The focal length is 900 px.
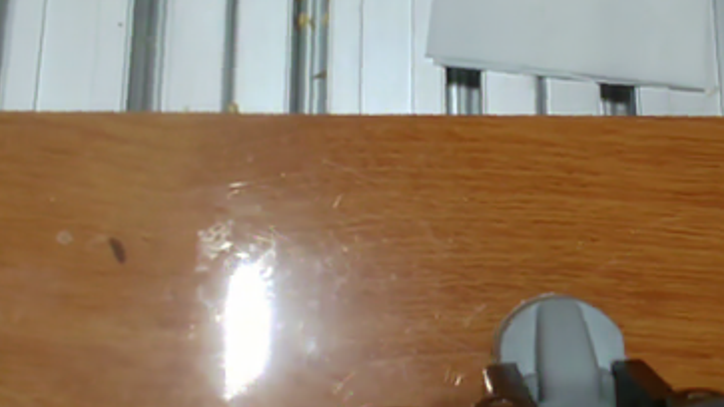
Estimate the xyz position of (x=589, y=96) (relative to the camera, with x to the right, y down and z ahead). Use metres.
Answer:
(0.070, -0.033, 0.272)

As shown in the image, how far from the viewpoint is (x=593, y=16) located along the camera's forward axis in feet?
0.900

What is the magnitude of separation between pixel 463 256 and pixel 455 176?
0.078 ft

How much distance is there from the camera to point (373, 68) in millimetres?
273

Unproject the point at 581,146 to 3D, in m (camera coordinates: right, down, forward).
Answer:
(0.066, -0.017, 0.266)

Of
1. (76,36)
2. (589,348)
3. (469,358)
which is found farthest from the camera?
(76,36)

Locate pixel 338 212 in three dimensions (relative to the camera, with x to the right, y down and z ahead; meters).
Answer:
(-0.007, 0.003, 0.263)

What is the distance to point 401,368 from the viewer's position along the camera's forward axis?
0.255 metres

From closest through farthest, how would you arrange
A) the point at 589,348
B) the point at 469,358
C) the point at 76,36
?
the point at 589,348 < the point at 469,358 < the point at 76,36

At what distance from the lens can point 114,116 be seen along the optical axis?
0.884 ft

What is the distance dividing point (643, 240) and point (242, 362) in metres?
0.121

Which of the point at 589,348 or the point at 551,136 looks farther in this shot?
the point at 551,136

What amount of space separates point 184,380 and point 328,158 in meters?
0.074

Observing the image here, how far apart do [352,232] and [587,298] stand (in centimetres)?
7.1

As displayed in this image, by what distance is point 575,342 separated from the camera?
0.185 metres

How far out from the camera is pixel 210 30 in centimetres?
27.6

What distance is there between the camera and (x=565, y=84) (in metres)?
0.272

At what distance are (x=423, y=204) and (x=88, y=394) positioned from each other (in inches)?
4.21

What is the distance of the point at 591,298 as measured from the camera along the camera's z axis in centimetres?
25.8

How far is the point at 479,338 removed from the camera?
10.09 inches

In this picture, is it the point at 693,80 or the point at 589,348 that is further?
the point at 693,80

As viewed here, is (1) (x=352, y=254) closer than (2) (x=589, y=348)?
No

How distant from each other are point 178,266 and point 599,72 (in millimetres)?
138
